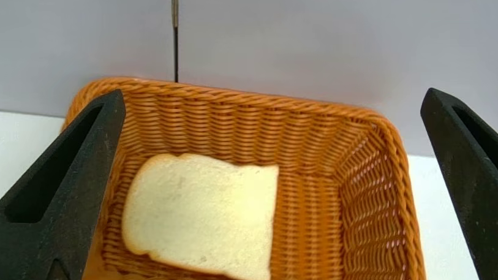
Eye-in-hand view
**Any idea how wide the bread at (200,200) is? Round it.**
5 inches

